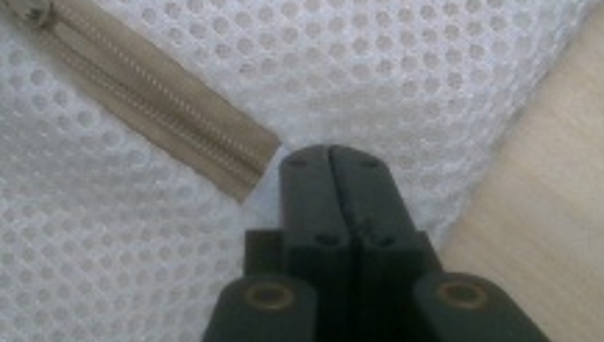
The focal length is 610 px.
Query: Tell me the distance from the camera to the tan zipper at (126, 82).
(A) 5.3 centimetres (B) 10.9 centimetres (C) 22.2 centimetres
Result: B
Query: Guess how far the surface at (185, 209) is from the lens.
(A) 7.5 centimetres (B) 10.8 centimetres
Result: B
Query: Distance of the surface at (585, 301) from the lens?
(A) 10.6 centimetres (B) 18.3 centimetres
Result: A
